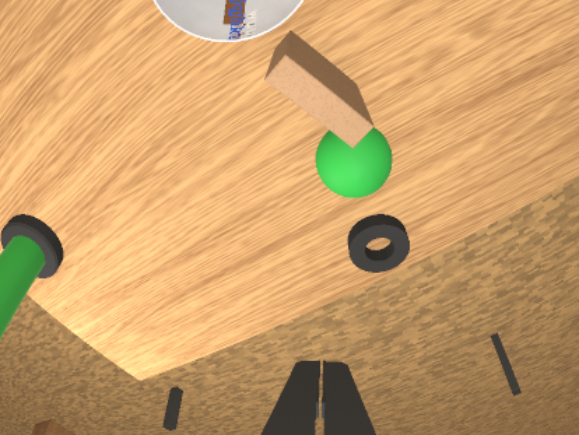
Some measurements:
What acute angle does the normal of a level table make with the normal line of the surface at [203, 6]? 57 degrees
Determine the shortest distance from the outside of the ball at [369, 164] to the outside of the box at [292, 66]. 0.011 metres
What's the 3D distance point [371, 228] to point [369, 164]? 0.108 metres
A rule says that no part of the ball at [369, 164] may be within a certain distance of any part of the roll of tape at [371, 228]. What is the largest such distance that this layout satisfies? 0.054 metres
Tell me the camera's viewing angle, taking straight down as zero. 35 degrees
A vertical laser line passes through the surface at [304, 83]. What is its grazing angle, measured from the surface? 89 degrees
